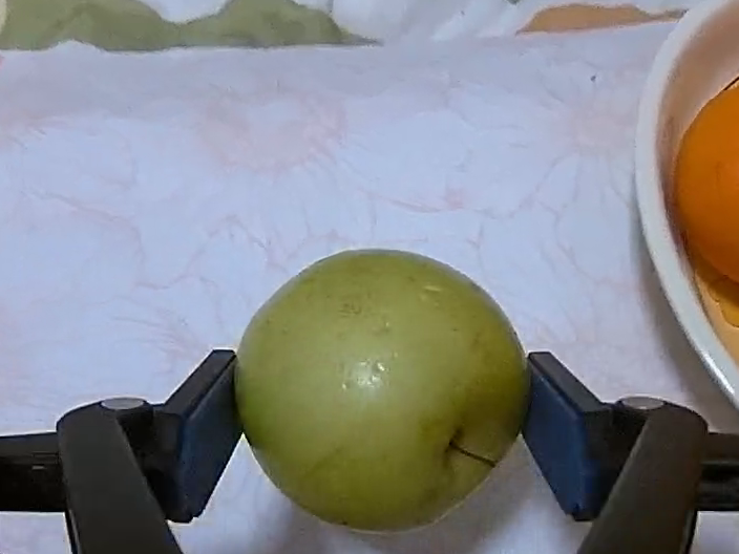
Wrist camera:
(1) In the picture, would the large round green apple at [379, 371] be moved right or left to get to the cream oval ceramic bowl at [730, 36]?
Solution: right
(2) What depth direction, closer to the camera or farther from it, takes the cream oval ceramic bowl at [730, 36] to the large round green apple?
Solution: closer
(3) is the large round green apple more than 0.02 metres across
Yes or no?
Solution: yes
